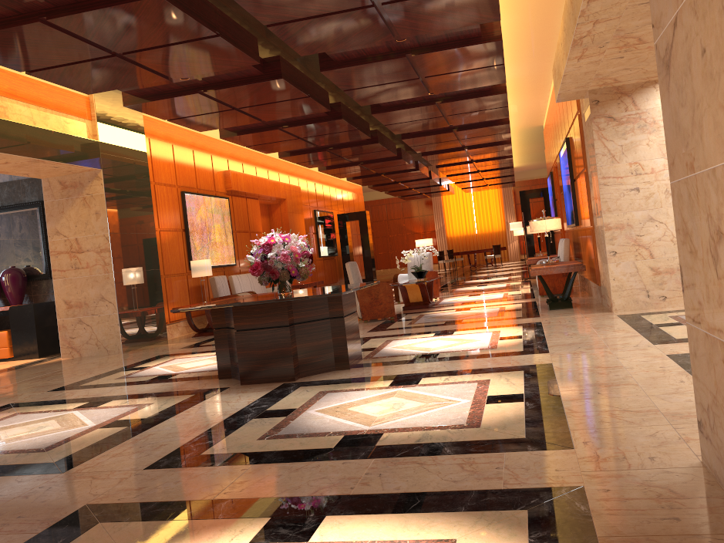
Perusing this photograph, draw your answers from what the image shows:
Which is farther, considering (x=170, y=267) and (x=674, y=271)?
(x=170, y=267)

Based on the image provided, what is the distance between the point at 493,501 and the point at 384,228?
31359 mm

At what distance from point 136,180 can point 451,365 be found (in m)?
7.10

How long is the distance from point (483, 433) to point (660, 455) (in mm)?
954

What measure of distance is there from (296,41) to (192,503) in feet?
16.6

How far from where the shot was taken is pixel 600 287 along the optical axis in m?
9.44

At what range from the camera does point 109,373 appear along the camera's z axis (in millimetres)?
8046

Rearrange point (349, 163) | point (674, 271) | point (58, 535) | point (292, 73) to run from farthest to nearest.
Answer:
point (349, 163) → point (292, 73) → point (674, 271) → point (58, 535)

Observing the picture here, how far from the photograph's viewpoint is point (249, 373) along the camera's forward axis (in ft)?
20.2

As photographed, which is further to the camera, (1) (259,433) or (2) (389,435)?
(1) (259,433)

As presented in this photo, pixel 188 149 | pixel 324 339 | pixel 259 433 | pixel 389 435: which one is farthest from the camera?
pixel 188 149

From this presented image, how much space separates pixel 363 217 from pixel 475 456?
19150 millimetres

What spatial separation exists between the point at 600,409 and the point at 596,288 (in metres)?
6.41

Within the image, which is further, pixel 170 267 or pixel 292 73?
pixel 170 267

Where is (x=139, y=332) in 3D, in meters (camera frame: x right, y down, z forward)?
(-3.45, 0.94, 10.69)

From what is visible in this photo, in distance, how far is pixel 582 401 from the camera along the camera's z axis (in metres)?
4.17

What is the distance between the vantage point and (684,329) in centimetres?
642

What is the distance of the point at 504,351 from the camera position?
6375 mm

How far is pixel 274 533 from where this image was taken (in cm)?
269

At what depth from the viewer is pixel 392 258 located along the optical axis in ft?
111

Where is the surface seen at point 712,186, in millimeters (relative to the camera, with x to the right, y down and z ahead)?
(1180, -287, 2274)

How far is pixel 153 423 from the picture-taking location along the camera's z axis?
16.3 feet

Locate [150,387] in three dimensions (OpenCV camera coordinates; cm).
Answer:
(-204, 112, 666)
